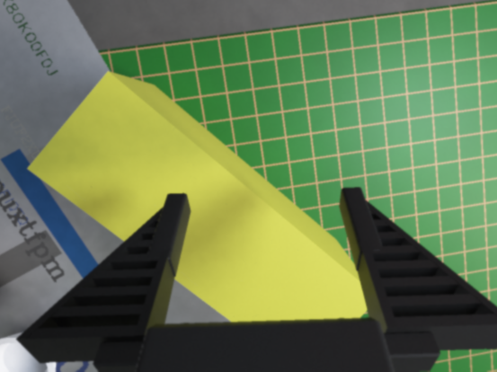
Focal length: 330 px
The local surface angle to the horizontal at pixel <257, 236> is 0°.
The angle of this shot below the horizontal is 77°.
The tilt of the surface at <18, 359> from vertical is 90°.
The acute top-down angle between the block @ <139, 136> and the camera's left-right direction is 41°.
